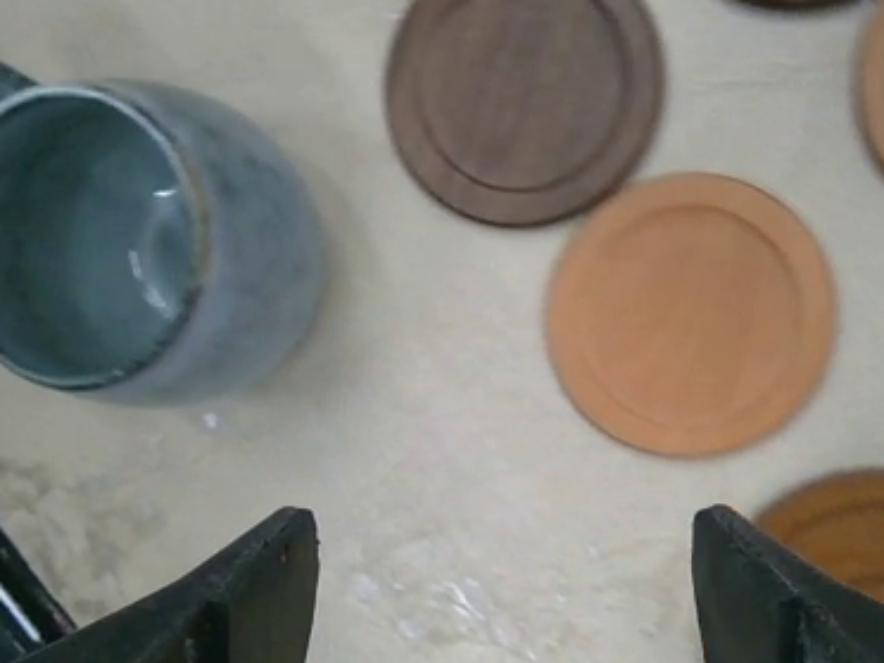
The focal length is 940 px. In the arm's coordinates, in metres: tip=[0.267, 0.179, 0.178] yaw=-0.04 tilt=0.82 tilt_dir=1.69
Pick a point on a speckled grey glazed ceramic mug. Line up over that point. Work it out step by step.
Speckled grey glazed ceramic mug: at (131, 250)
Spot straight below the gripper: (590, 427)
Gap right in the picture ≈ -0.157 m
Gap up in the picture ≈ 0.061 m
Picture right, in the arm's axes = (cos(yaw), sin(yaw)) = (cos(-0.04), sin(-0.04)) = (0.999, -0.040)
Picture up, in the arm's axes = (-sin(yaw), cos(yaw)) = (0.040, 0.999)
Move = gap right × picture right + gap up × picture up = -0.157 × (0.999, -0.040) + 0.061 × (0.040, 0.999) = (-0.154, 0.067) m
Goal = tip + move = (0.267, 0.179) + (-0.154, 0.067) = (0.113, 0.246) m
Length of the move = √((-0.154)² + 0.067²) = 0.168 m
Lined up to begin with (within 0.02 m)? 0.168 ≥ 0.02, so no
